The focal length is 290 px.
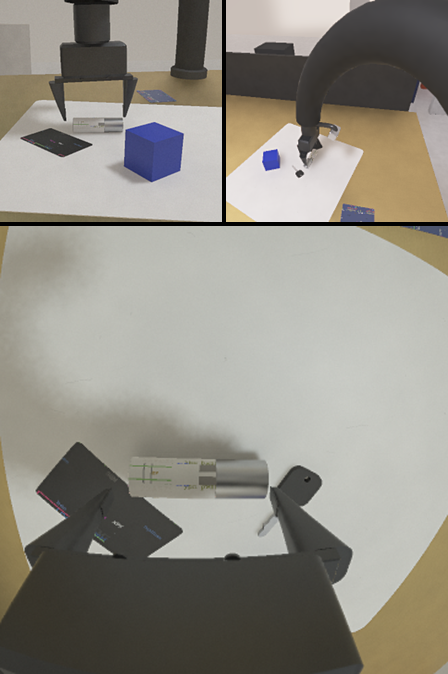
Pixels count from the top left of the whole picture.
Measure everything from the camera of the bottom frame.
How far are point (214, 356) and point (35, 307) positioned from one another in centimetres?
9.7

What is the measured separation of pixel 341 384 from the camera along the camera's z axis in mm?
146

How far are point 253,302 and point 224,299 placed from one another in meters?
0.01

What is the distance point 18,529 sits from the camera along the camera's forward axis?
174mm

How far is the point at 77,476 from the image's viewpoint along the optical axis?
157 millimetres

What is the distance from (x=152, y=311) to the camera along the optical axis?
0.12 meters

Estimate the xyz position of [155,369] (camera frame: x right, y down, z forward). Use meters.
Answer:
(-0.033, -0.039, 0.135)

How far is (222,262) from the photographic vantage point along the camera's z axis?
0.12m

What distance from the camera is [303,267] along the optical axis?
4.63 inches

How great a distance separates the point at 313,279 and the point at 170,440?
0.362 feet

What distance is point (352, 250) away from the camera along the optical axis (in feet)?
0.37

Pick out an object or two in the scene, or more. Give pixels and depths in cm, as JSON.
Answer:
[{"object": "key", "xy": [296, 491], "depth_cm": 16.9}, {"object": "battery", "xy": [198, 478], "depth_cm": 14.1}, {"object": "card", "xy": [125, 515], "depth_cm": 17.1}]

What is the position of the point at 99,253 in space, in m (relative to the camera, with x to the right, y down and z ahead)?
(-0.058, -0.092, 0.106)

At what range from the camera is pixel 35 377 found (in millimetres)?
129
